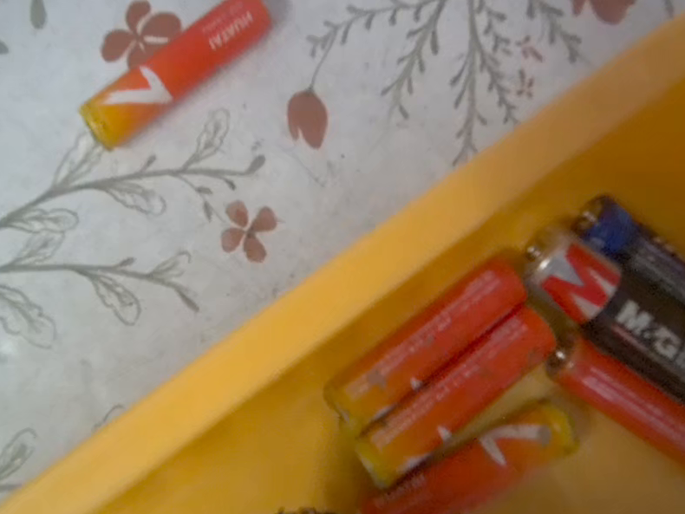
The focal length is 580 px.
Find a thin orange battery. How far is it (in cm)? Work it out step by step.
Location: (159, 81)
Edge pixels: (92, 132), (264, 3)
Apparent size = √((264 − 92)² + (132 − 3)²) = 215 px
Real size ≈ 4.4 cm
Depth = focal length × real size ÷ apparent size = 580 × 4.4 ÷ 215 = 11.9 cm
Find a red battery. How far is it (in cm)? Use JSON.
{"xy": [587, 371], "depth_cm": 11.4}
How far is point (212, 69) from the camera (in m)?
0.13
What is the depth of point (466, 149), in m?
0.13
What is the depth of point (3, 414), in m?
0.12
